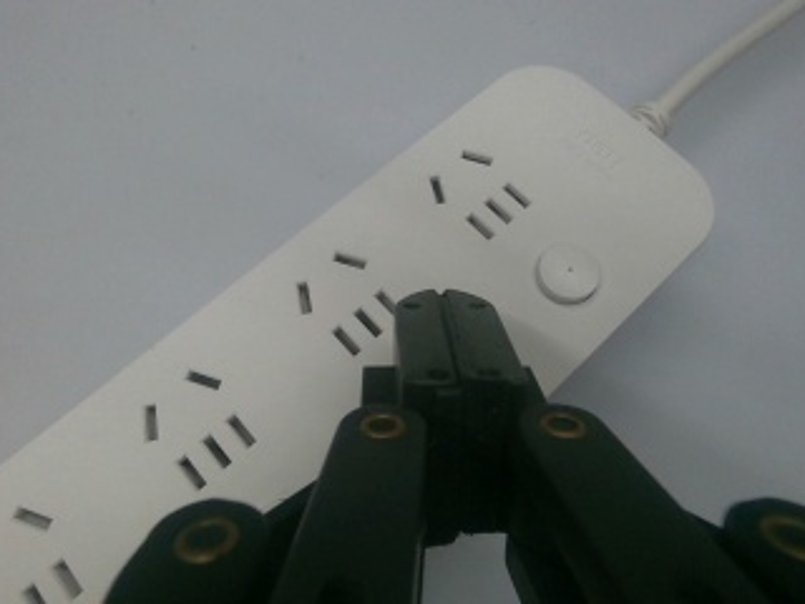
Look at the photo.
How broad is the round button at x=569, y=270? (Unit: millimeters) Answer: 14
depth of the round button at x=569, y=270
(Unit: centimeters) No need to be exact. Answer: 12
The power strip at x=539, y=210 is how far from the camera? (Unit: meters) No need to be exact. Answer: 0.13
